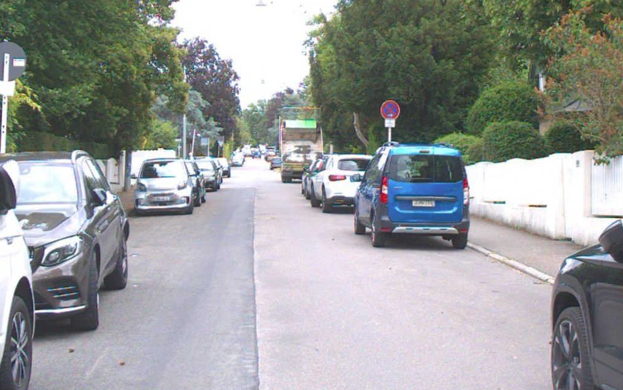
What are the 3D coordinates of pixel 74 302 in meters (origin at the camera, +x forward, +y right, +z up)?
(8.68, -2.09, -0.90)

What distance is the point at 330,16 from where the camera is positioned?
165 feet

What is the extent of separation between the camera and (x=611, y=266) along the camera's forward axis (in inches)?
226

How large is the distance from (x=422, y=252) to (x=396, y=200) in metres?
1.01

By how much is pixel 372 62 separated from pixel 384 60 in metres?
0.52

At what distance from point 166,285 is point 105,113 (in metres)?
22.4

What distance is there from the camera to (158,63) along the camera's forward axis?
35.4m

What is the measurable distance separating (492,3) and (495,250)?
10885 millimetres

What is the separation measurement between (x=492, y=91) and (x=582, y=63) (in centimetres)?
2378

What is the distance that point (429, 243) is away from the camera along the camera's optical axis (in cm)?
1887

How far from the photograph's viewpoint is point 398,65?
4041 centimetres

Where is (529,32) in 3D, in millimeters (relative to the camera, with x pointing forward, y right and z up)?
(25179, 5569, 3969)

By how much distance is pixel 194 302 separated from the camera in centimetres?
1073

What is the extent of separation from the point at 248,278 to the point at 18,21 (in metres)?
10.8

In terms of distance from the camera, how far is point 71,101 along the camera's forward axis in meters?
23.2

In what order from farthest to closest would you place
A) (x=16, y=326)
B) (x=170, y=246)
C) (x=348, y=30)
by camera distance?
1. (x=348, y=30)
2. (x=170, y=246)
3. (x=16, y=326)

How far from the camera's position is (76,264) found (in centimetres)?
884

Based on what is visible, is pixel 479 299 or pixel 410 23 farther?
pixel 410 23

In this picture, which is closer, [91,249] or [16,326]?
[16,326]

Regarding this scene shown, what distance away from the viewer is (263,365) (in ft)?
24.3

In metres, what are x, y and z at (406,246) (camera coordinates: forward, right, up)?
(18.10, 1.74, -0.89)

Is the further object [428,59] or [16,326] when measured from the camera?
[428,59]

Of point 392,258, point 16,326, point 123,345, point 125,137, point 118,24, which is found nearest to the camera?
point 16,326
